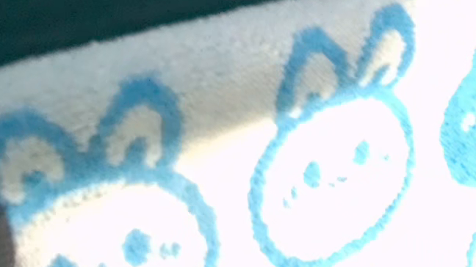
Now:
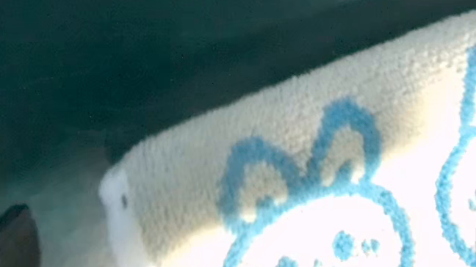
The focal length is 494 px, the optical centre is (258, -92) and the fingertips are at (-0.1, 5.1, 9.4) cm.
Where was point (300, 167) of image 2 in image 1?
[80, 143]
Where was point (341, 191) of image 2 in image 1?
[135, 176]
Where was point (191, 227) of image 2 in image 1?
out of view
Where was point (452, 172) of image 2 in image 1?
[267, 167]
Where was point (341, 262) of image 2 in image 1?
out of view
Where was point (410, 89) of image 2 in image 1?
[224, 70]
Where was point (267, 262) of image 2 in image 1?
[36, 261]
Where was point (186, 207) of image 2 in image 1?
out of view
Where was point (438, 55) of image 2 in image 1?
[263, 36]
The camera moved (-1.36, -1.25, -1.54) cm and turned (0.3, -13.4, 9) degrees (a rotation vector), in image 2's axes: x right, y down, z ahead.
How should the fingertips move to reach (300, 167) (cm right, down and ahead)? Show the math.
Match in image 1: (80, 143)
Lens distortion: small
Corrected for the turn = (80, 143) rotated by (-0.3, 13.4, -9) degrees = (238, 151)
Parallax in x = 238 − 300 = -62 px
Pixels from centre = 238 − 258 = -20 px
Depth = (focal length × move right − pixels from centre × move ahead) / parallax = (494 × (-1.36) − (-20) × (-1.54)) / (-62) = (-671.84 − 30.8) / (-62) = -702.64 / (-62) = 11.3 cm
Right of the camera ≈ 1.0 cm
Down from the camera ≈ 5.5 cm
Offset = (right, down, depth) − fingertips = (1.0, 5.5, 11.3) − (-0.1, 5.1, 9.4) = (1.1, 0.4, 1.9) cm
Between the fingers? maybe
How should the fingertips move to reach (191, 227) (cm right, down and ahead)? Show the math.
Match in image 1: out of view, so can't triangulate
Depth by eye ≈ 11.1 cm
Right of the camera ≈ -1.5 cm
Down from the camera ≈ 6.7 cm
Offset = (right, down, depth) − fingertips = (-1.5, 6.7, 11.1) − (-0.1, 5.1, 9.4) = (-1.4, 1.6, 1.7) cm
Between the fingers? no
